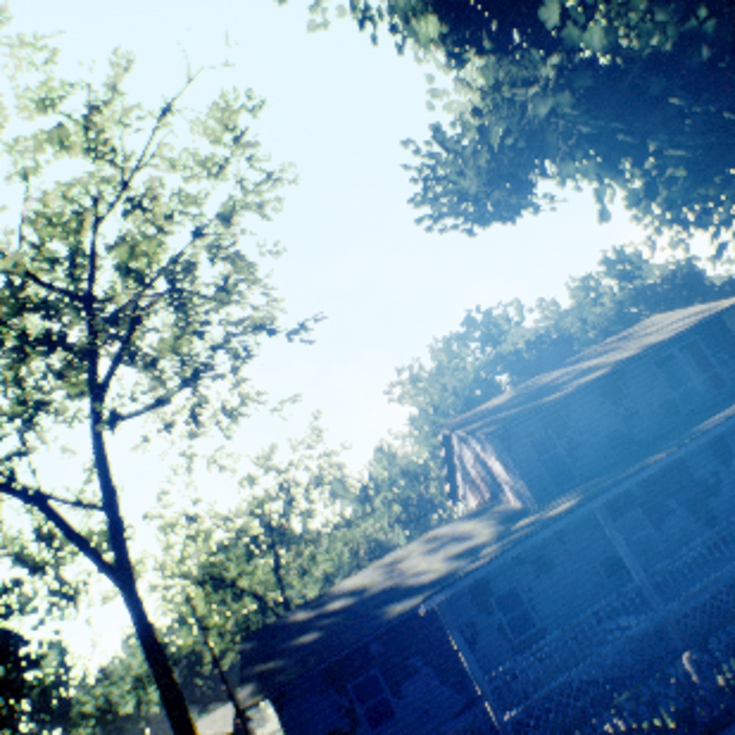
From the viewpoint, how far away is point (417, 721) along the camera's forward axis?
23.2 m

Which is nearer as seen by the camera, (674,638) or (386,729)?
(674,638)

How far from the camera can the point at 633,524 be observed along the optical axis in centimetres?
3485

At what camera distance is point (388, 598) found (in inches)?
980

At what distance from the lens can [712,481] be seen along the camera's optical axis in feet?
83.6

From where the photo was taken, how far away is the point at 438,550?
27.1 metres

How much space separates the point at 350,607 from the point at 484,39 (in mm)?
18419

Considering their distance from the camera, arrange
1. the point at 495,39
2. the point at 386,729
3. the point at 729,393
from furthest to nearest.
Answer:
the point at 729,393 > the point at 386,729 > the point at 495,39

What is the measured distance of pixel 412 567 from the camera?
26753 mm

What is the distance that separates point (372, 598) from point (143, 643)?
35.1ft

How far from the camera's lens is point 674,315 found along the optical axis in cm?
3033

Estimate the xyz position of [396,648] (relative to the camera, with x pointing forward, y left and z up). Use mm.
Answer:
(23866, -1068, -8563)

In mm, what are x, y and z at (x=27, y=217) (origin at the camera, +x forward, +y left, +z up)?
(27569, 11156, 5132)

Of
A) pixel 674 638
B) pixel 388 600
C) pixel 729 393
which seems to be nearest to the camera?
pixel 674 638

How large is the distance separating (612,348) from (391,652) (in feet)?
47.2

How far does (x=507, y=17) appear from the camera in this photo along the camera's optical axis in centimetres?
2002

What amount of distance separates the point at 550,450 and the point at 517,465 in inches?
57.3

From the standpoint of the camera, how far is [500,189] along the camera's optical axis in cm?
2431

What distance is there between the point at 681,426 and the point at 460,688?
437 inches

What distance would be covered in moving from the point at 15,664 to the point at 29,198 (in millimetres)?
26817

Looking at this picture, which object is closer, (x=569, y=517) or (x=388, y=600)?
(x=569, y=517)

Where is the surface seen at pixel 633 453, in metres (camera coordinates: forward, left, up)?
(25.03, -9.20, -2.91)

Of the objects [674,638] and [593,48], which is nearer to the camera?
[593,48]
